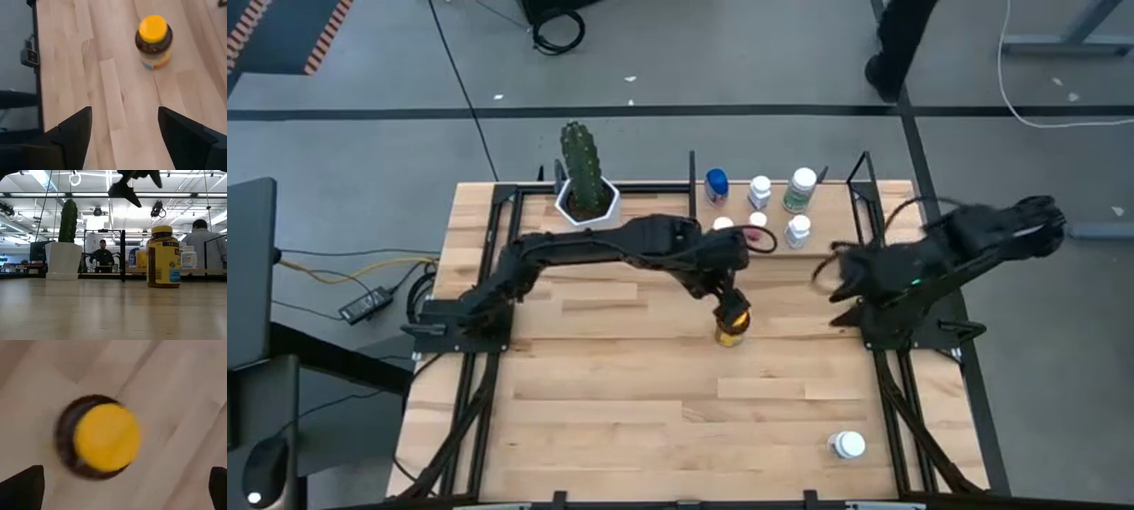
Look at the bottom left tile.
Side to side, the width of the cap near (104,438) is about 6.5 cm.
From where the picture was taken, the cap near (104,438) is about 18.3 cm away.
